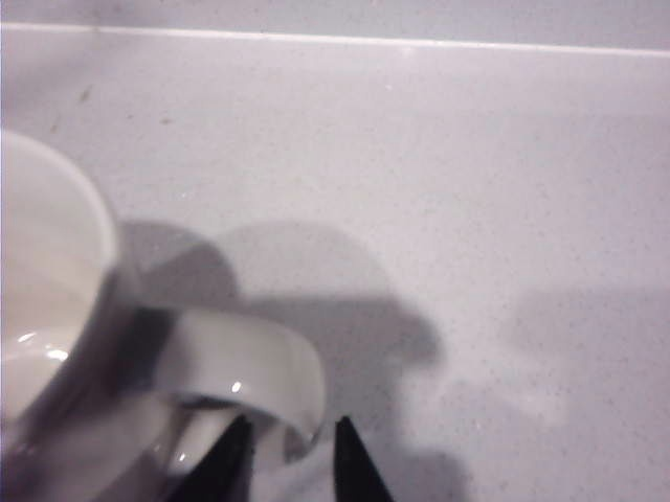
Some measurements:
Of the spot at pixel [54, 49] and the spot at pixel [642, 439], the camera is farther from the spot at pixel [54, 49].
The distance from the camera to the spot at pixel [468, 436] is 6.3 inches.
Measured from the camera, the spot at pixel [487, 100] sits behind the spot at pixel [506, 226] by 2.3 inches.
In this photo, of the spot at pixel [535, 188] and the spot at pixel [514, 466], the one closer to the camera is the spot at pixel [514, 466].
